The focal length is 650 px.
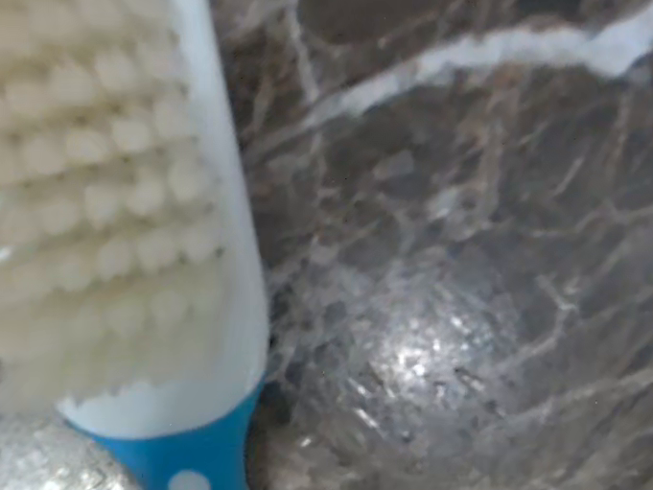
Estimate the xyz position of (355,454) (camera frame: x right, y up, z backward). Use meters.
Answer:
(0.004, -0.035, -0.114)

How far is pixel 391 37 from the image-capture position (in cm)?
9.9

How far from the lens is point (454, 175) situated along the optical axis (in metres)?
0.106

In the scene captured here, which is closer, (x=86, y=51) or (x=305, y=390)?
(x=86, y=51)

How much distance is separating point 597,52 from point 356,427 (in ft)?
0.210

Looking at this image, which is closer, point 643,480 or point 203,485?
point 203,485

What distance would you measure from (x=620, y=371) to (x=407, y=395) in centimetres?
3.6

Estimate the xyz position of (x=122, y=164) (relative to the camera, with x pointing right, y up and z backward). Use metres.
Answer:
(-0.029, 0.010, -0.088)

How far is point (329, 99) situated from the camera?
10.0cm

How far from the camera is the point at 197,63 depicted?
0.297 feet

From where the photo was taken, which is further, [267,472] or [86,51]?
[267,472]

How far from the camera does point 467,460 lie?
0.118 m

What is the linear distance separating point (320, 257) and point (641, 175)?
0.163ft

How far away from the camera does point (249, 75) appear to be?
9.7 cm

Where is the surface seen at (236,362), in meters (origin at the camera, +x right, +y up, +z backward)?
(-0.014, -0.017, -0.095)

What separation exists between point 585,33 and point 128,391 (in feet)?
0.266

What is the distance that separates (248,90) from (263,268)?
0.083 ft

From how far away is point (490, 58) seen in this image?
0.337 feet

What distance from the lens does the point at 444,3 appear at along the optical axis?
100mm

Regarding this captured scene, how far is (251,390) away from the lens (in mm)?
98

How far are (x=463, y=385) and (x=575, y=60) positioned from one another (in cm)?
4.9
